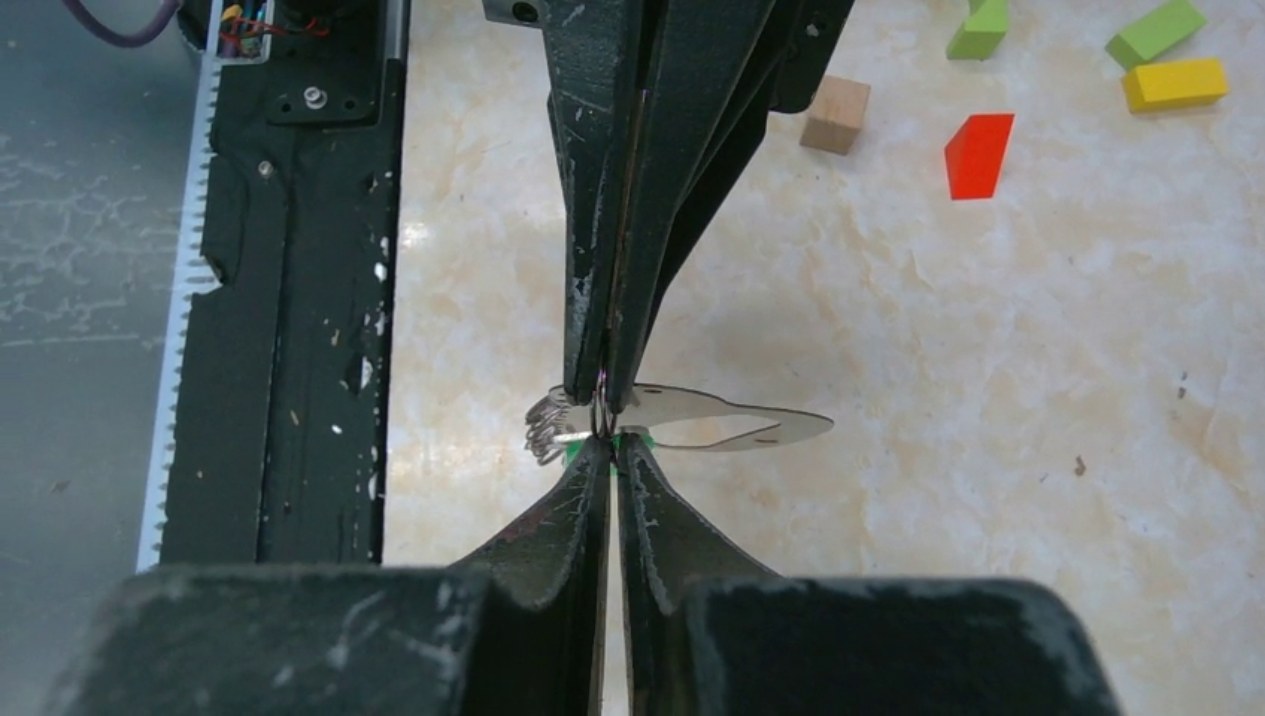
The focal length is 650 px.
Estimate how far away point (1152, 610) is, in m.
0.33
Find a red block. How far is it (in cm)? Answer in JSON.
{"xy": [977, 154], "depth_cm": 37.0}
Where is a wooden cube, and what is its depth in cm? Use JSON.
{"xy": [833, 114], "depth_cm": 36.6}
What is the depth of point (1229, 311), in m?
0.36
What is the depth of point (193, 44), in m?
0.42
